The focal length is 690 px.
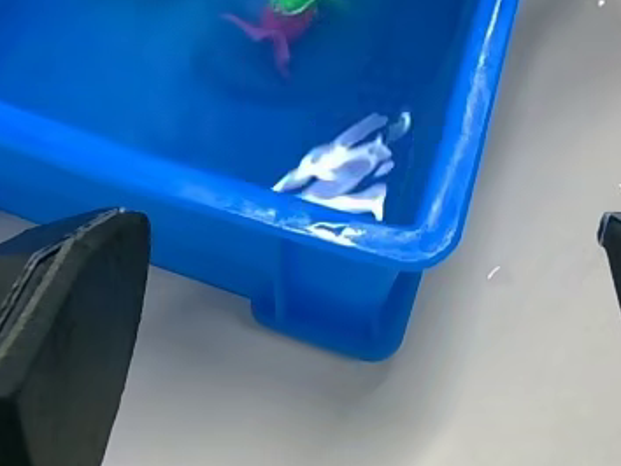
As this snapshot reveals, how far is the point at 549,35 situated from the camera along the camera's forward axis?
28.2 centimetres

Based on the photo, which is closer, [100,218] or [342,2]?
[100,218]

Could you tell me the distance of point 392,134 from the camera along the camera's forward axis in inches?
9.41

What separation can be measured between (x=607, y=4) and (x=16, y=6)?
0.243 metres

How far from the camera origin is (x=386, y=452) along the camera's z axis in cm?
20.6

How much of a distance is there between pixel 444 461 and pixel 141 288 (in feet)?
0.443

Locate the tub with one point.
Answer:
[325,258]

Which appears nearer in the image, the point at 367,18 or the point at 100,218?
the point at 100,218

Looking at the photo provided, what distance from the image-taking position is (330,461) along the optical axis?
205mm

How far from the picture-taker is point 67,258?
0.075 m

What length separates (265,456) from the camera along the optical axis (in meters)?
0.206

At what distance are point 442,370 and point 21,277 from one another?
0.539 feet

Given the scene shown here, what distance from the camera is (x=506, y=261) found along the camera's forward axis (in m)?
0.232

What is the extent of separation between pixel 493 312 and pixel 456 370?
23 millimetres

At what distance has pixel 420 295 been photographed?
226 mm

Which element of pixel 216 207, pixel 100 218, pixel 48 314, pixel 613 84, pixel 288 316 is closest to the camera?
pixel 48 314

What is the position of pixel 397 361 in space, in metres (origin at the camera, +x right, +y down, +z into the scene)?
(0.027, 0.040, 0.217)

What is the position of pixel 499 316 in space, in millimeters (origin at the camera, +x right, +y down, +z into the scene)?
(61, 27, 223)
